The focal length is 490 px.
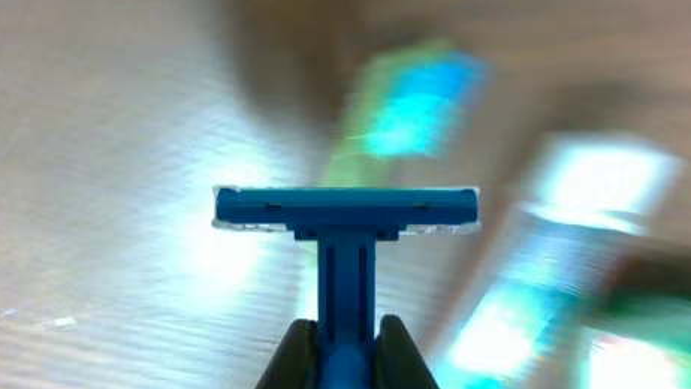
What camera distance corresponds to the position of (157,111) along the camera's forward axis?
0.137 metres

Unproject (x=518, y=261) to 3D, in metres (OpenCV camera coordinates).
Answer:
(0.051, 0.020, 0.147)

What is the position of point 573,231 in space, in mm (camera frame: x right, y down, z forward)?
(65, 10, 141)

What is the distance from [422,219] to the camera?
0.075 m

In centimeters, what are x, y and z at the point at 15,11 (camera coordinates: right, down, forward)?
(-8.8, -4.9, 12.3)

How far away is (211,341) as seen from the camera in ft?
0.563

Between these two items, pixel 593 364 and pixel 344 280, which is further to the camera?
pixel 593 364

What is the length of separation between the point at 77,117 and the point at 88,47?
0.021 m

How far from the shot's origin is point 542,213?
14.7 cm

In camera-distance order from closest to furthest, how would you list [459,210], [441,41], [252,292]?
[459,210] < [441,41] < [252,292]

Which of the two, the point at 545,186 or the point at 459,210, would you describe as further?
the point at 545,186

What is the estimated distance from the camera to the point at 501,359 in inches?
6.31

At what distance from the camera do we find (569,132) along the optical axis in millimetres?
149

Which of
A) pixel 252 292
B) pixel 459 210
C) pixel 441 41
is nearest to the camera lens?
pixel 459 210

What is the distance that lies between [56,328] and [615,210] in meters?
0.193

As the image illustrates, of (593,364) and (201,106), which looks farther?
(593,364)

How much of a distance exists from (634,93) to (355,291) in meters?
0.118

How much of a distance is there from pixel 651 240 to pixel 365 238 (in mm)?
136

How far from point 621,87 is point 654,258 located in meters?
0.065

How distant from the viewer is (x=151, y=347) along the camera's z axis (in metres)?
0.171

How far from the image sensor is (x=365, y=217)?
75 millimetres

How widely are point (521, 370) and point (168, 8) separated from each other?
6.83 inches

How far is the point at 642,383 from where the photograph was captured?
6.20 inches
